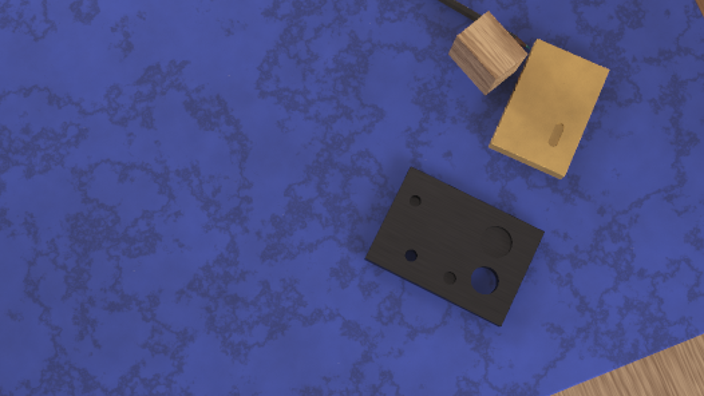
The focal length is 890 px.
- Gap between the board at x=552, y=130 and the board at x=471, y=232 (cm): 5.4
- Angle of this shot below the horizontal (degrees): 79
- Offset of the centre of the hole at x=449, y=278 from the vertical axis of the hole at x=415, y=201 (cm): 8.0
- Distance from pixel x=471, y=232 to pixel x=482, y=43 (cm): 17.8
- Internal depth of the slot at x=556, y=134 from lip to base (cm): 0.3
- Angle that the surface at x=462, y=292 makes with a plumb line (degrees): 90
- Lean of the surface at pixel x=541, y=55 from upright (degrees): 90
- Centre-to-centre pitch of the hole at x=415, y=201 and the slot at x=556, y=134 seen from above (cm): 15.1
